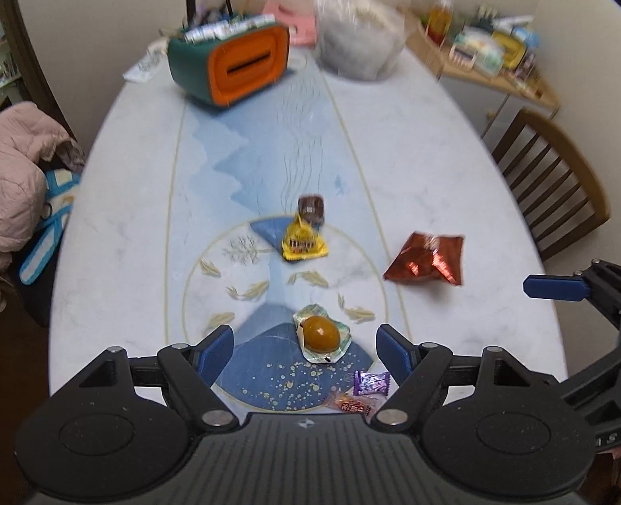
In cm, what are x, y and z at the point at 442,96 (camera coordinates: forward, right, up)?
(60.3, 32.2, 38.0)

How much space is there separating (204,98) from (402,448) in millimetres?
543

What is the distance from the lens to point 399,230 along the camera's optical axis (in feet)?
1.353

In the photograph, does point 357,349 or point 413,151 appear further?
point 413,151

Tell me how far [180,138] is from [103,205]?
6.75 inches

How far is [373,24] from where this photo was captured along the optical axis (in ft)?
1.520

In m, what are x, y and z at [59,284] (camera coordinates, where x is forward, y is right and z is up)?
(0.314, -0.362, -0.044)

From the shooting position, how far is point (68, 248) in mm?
340

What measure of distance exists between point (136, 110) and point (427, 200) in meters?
0.578

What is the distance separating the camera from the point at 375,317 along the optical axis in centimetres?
35.2

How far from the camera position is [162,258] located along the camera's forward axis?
13.95 inches

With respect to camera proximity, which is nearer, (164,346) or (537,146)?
(164,346)

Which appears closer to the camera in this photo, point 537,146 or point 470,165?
point 470,165

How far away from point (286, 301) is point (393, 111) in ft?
1.448

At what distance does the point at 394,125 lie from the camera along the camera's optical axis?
52.0 cm

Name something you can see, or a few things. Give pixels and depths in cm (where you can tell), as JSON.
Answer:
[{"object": "purple candy", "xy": [371, 383], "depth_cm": 31.4}, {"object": "orange candy", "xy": [350, 403], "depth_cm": 30.1}, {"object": "red foil bag", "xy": [427, 260], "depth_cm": 33.2}, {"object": "clear wrapper", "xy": [342, 340]}, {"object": "yellow packet", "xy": [303, 242], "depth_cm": 35.9}, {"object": "wooden chair", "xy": [547, 184], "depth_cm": 76.8}]

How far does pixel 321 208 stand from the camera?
15.26 inches

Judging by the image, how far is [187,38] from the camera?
14.36 inches
